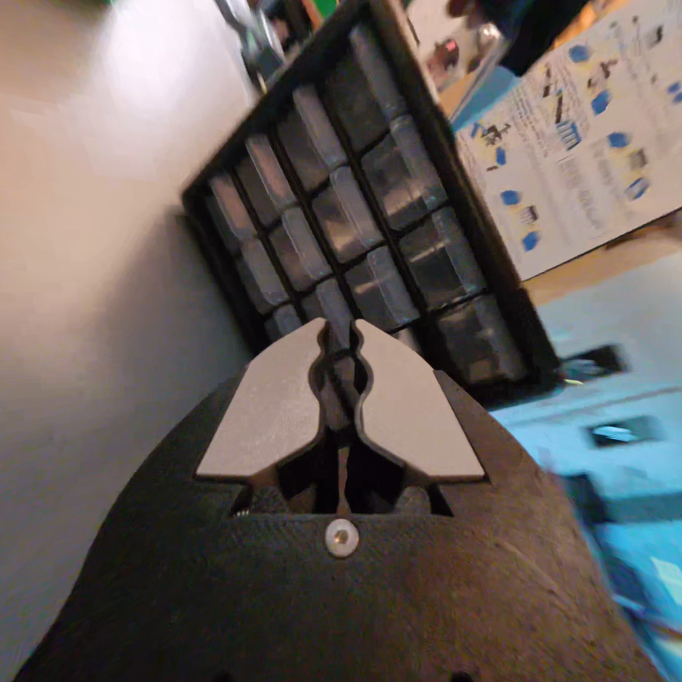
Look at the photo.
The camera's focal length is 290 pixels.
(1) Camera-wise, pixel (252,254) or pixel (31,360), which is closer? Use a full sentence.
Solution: Looking at pixel (252,254) and pixel (31,360), what sits nearer the lens is pixel (31,360).
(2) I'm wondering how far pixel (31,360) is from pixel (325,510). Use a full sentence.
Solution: Taking depth into account, pixel (325,510) and pixel (31,360) are 234 mm apart.
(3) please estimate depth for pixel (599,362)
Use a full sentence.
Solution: In this image, the depth of pixel (599,362) is roughly 3934 mm.
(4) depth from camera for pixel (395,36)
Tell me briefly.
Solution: The camera's distance to pixel (395,36) comes out to 160 mm.
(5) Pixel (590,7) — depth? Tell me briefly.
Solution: The scene depth at pixel (590,7) is 2503 mm.
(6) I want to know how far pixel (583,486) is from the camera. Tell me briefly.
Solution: The scene depth at pixel (583,486) is 2547 mm.
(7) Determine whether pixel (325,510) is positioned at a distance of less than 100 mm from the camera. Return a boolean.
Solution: False
